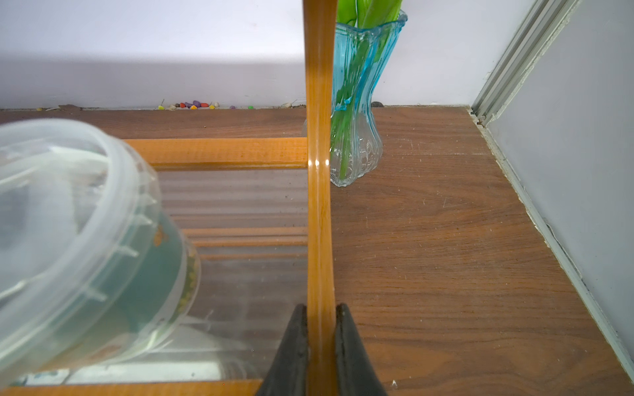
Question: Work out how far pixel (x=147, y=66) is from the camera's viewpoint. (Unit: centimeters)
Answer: 38 cm

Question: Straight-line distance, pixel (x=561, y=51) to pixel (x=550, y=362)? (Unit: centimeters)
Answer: 41 cm

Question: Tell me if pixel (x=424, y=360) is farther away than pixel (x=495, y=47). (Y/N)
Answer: N

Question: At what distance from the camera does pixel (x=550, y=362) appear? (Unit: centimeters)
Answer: 22 cm

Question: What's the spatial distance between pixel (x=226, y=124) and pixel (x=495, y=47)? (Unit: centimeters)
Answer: 49 cm

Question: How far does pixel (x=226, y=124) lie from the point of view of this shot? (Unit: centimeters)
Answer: 40 cm

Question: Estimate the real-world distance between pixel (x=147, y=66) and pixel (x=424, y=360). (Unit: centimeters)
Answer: 56 cm

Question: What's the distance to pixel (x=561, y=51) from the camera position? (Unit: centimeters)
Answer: 35 cm

